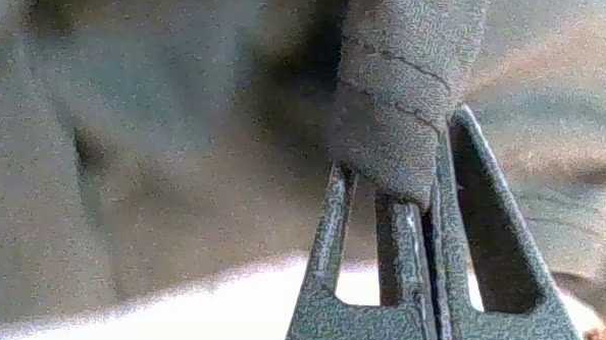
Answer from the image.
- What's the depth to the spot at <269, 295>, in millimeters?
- Maybe 205 mm.
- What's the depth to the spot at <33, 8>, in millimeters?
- Maybe 142 mm.
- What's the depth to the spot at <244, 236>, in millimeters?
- Maybe 178 mm.
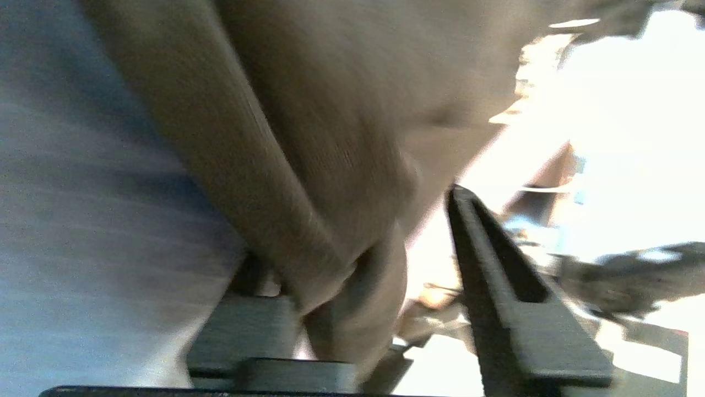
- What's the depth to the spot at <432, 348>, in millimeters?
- Maybe 450 mm.
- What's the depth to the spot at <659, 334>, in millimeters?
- Maybe 852 mm.
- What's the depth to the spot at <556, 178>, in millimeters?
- Maybe 1136 mm.
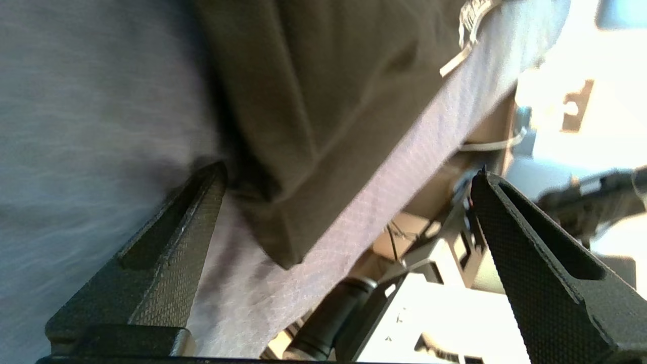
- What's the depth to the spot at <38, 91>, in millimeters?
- Maybe 74 mm.
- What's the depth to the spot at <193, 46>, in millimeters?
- Maybe 101 mm.
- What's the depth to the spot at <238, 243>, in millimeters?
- Maybe 143 mm.
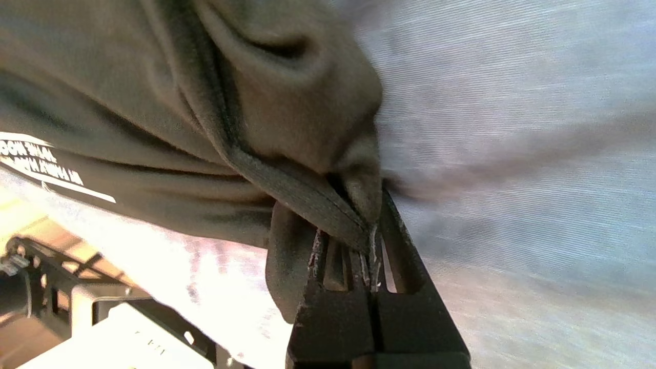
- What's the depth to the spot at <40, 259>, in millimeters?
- Maybe 532 mm.
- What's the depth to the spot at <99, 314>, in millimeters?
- Maybe 480 mm.
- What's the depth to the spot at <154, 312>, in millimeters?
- Maybe 479 mm.
